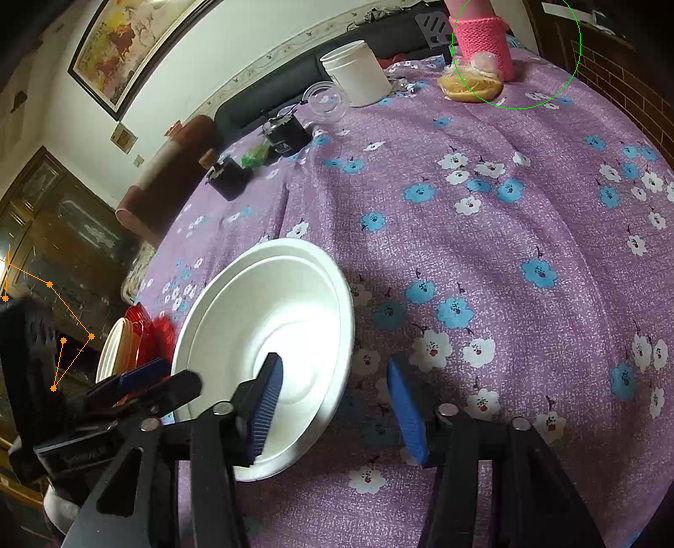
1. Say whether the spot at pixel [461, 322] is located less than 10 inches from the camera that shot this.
yes
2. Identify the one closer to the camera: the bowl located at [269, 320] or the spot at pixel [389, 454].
Closer: the spot at pixel [389, 454]
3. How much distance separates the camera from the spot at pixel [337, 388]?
The spot at pixel [337, 388] sits about 3.8 inches away.
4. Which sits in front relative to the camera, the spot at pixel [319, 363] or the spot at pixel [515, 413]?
The spot at pixel [515, 413] is nearer the lens.
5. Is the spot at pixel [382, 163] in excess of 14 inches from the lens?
no
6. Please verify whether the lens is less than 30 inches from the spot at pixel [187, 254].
yes
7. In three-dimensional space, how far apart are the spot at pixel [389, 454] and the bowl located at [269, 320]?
Roughly 4.9 inches in a straight line.
